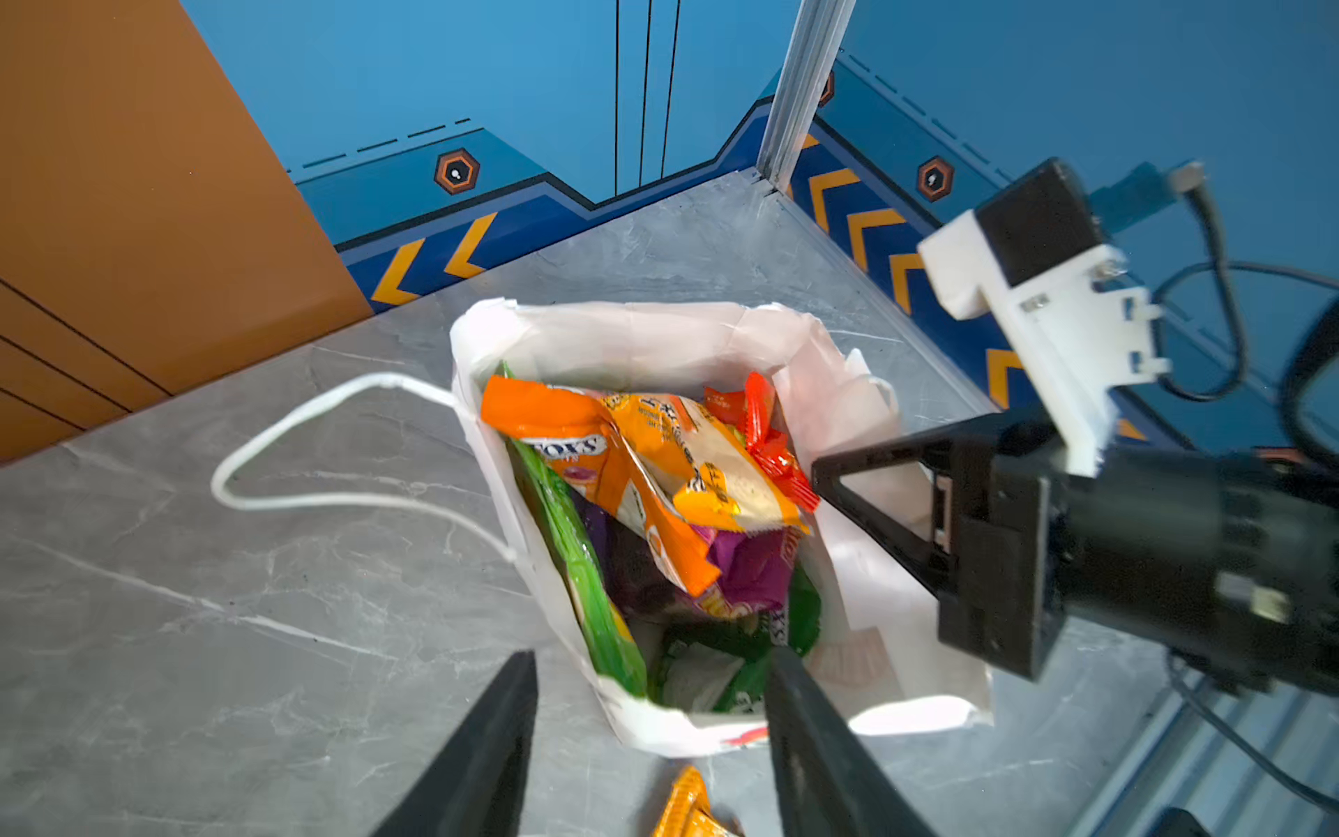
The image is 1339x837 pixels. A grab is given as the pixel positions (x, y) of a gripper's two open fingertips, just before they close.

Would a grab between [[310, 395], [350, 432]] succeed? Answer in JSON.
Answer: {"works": true}

